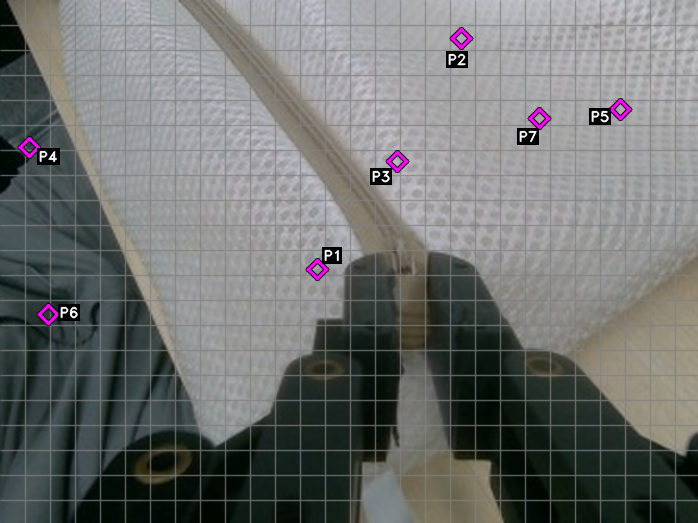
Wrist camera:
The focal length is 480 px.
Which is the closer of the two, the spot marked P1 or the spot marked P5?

spot marked P1

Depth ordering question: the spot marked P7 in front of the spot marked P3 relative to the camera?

no

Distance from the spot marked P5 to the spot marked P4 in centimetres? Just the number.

155.9

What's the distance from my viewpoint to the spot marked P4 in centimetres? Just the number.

134.7

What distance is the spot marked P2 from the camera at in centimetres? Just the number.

20.6

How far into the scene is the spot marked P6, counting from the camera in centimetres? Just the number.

30.1

